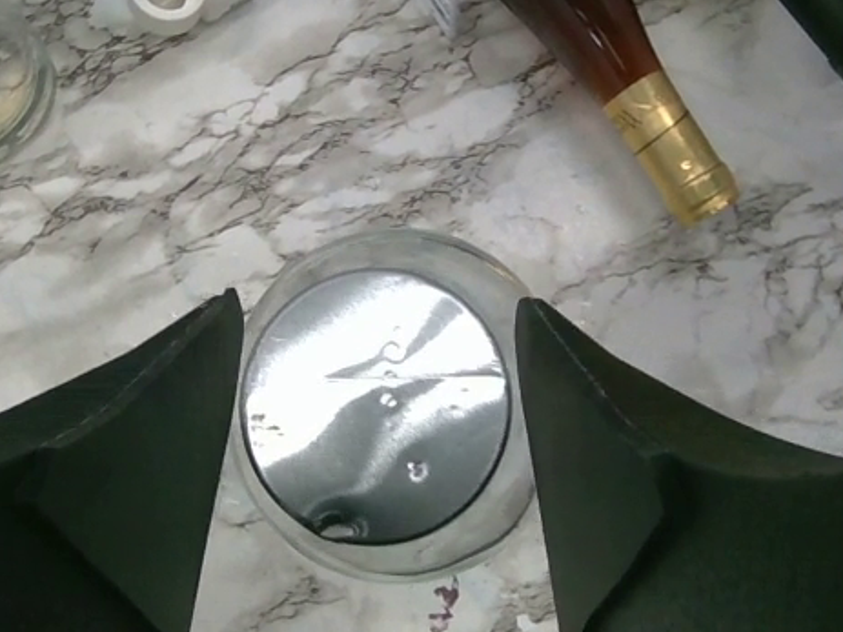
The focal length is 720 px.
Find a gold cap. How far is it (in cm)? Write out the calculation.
Pixel: (649, 113)
Endpoints: (630, 86), (715, 213)
Apparent span = sqrt((715 - 630)**2 + (213 - 86)**2) = 153 px
True span ~ 6.3 cm
Depth = focal length * true span / apparent span = 720 * 6.3 / 153 = 29.6 cm
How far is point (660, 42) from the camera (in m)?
0.354
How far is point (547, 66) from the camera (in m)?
0.352
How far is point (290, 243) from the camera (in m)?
0.332
